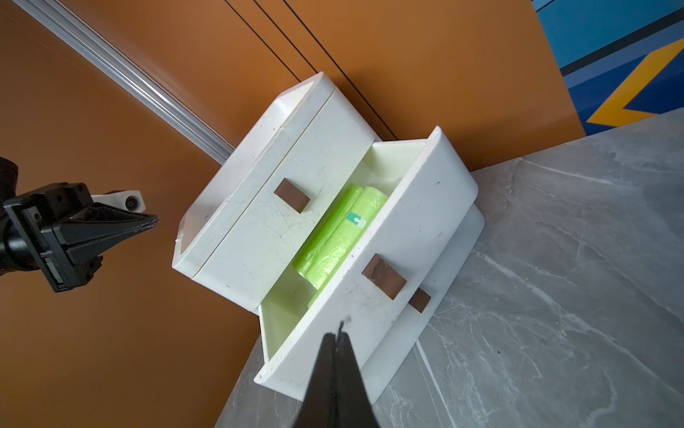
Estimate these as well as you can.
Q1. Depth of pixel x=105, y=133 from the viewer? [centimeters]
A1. 51.2 centimeters

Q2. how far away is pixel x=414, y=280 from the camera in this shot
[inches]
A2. 9.0 inches

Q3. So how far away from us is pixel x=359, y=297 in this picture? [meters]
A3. 0.211 meters

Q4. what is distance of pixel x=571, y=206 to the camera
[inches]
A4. 9.5 inches

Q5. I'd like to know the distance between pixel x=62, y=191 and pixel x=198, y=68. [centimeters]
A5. 31.6 centimeters

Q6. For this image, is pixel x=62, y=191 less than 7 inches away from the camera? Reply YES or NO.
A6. NO

